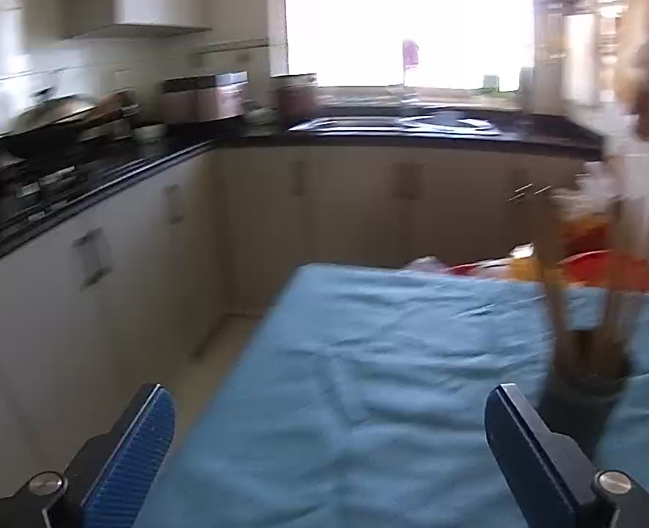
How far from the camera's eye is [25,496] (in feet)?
0.203

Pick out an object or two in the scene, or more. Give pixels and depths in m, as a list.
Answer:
- cloth (335, 439): 0.390 m

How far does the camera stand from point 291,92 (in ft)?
6.055

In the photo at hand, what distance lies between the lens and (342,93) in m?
2.094

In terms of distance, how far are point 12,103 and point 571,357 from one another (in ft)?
5.561

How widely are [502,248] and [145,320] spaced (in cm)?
125.1

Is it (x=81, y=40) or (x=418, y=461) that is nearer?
(x=418, y=461)

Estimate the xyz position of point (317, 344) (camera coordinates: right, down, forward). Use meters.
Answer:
(-0.008, 0.095, 0.528)

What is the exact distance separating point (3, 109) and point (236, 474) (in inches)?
58.94

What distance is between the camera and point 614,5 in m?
1.061

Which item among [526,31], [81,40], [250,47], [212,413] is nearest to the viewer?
[212,413]

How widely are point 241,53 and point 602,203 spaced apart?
1.726 m

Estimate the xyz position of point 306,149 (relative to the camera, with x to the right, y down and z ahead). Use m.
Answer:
(-0.064, -0.411, 1.589)

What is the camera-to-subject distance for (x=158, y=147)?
1519mm

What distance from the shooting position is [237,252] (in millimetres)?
1851

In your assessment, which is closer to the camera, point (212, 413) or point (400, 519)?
point (400, 519)

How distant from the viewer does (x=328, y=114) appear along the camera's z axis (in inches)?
78.78

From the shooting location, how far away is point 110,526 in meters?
0.070
